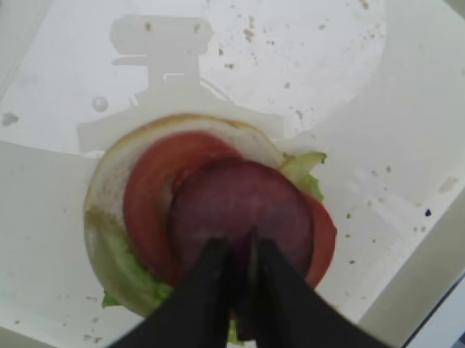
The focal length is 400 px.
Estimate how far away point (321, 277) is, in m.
0.171
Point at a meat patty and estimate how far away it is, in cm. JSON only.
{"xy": [239, 208], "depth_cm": 14.6}
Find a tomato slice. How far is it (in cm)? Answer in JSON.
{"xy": [147, 187], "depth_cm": 15.0}
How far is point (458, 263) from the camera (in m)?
0.193
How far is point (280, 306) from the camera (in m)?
0.079
